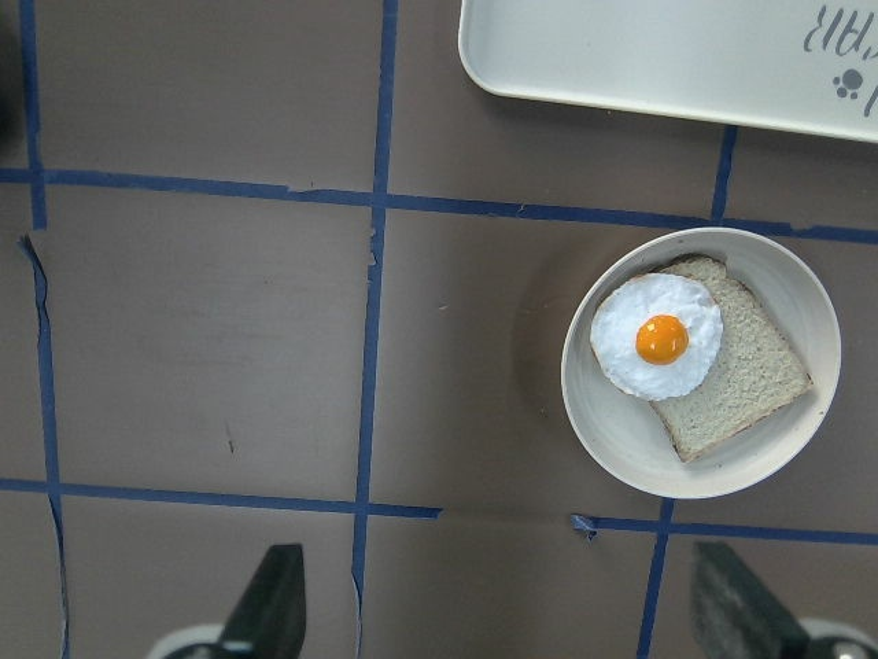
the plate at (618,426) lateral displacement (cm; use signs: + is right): 12.0
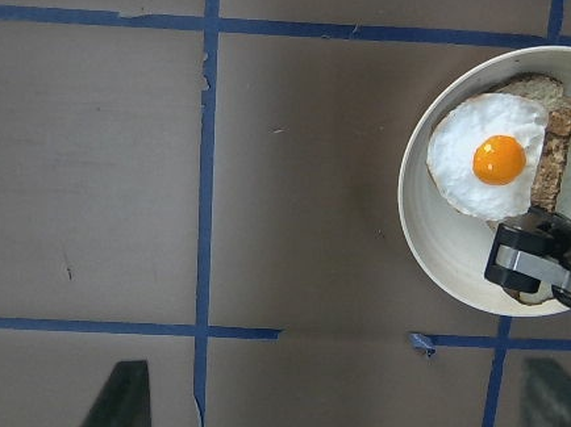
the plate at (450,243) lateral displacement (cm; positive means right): 11.5
